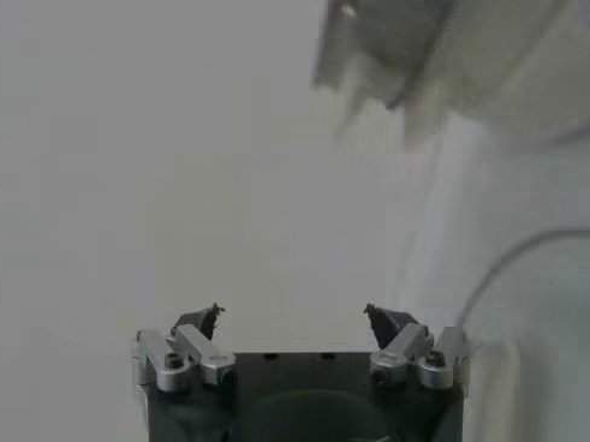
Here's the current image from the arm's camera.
> Please tell me whether pixel (555, 139) or pixel (34, 281) is farther from the camera.
1) pixel (34, 281) 2) pixel (555, 139)
1
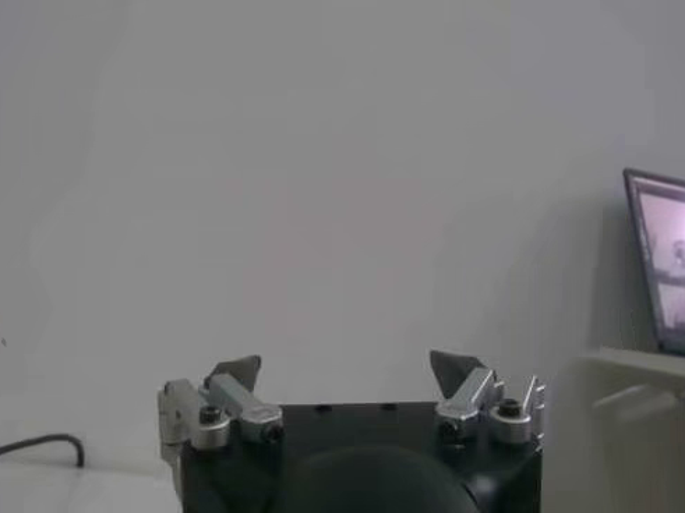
> Please tell me whether pixel (88, 255) or pixel (615, 177) is farther from the camera.
1) pixel (88, 255) 2) pixel (615, 177)
2
